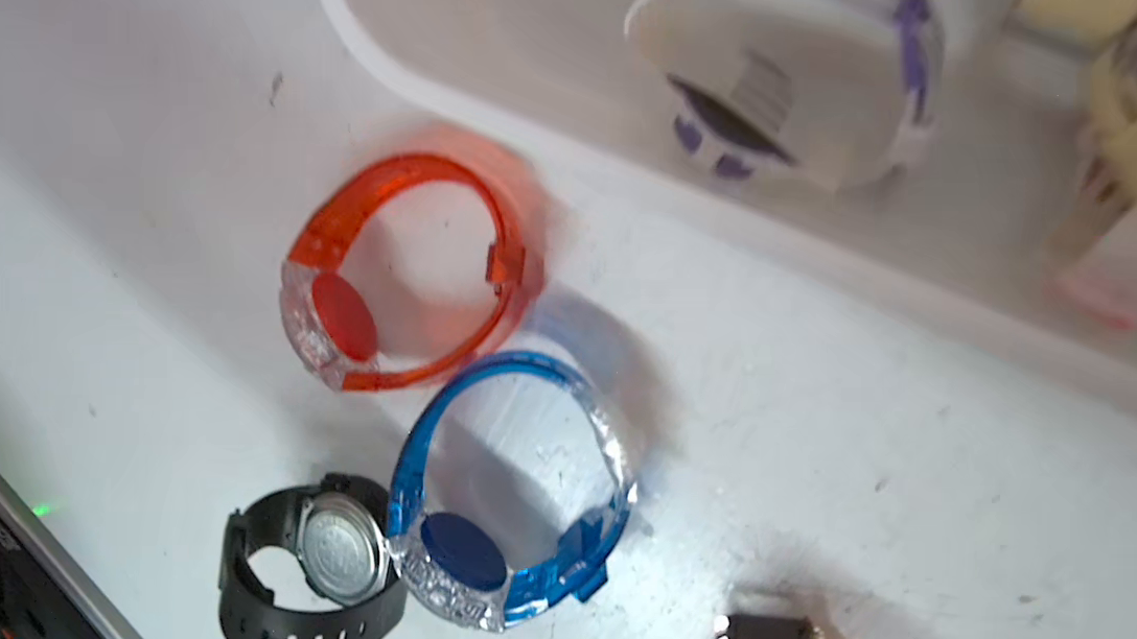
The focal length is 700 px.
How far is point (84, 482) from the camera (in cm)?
32.5
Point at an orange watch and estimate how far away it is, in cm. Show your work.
Position in the image: (329, 324)
Edge pixels: (289, 339), (512, 211)
Size in pixels = sqrt((512 - 289)^2 + (339 - 211)^2) = 257 px
True size: about 7.5 cm
Depth = focal length * true size / size in pixels = 700 * 7.5 / 257 = 20.4 cm
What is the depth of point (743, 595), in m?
0.196
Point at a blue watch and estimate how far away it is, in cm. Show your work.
Position in the image: (447, 554)
Edge pixels: (460, 625), (562, 362)
Size in pixels = sqrt((562 - 460)^2 + (625 - 362)^2) = 282 px
True size: about 7.6 cm
Depth = focal length * true size / size in pixels = 700 * 7.6 / 282 = 18.9 cm
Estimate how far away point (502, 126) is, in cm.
14.2
